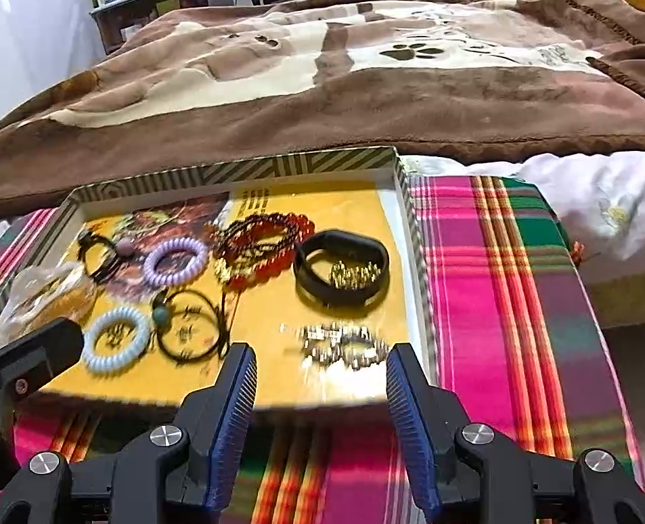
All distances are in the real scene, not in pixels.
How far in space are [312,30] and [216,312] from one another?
3.131ft

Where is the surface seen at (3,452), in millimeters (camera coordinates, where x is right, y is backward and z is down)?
(-87, -80, 53)

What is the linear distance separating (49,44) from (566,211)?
2.21 m

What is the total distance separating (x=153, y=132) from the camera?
2.058 feet

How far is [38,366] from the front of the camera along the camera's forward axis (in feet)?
0.37

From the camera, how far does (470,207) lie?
326 millimetres

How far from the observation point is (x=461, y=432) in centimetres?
7.9

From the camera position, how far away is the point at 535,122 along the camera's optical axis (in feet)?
1.77

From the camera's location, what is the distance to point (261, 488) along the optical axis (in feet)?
0.61

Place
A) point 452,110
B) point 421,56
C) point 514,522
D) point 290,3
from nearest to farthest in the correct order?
point 514,522, point 452,110, point 421,56, point 290,3

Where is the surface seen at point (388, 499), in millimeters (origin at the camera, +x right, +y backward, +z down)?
(32, -175, 114)

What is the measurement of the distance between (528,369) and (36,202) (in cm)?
62.1

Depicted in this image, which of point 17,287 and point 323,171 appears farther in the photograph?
point 323,171

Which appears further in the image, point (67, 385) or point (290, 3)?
point (290, 3)

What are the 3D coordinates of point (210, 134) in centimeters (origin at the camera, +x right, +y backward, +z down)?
(-16.9, -59.0, -19.1)

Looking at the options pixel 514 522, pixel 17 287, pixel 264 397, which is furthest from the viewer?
pixel 17 287

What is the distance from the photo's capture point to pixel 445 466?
0.238ft

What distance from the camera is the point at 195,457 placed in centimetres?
7.4

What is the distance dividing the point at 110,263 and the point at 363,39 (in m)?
0.87

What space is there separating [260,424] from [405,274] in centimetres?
14.0

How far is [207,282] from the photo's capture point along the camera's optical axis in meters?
0.29

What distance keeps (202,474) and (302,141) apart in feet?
1.64

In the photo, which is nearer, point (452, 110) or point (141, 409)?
point (141, 409)
